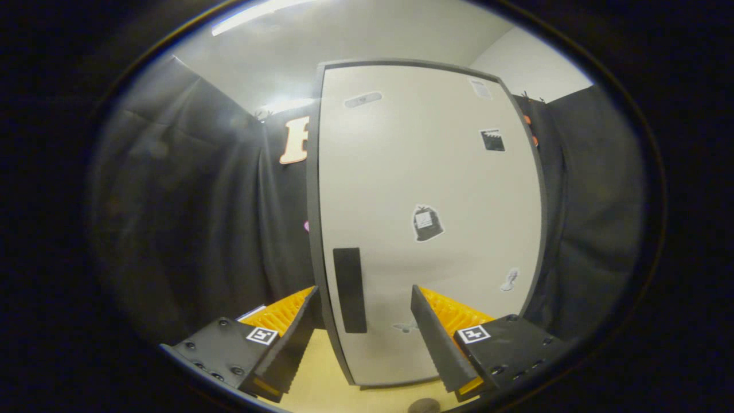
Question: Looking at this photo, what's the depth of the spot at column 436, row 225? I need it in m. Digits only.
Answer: 0.222

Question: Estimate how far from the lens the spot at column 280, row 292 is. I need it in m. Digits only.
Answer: 0.737

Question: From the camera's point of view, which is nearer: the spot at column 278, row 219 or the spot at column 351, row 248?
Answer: spot at column 351, row 248

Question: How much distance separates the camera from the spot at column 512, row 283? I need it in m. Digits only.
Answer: 0.218

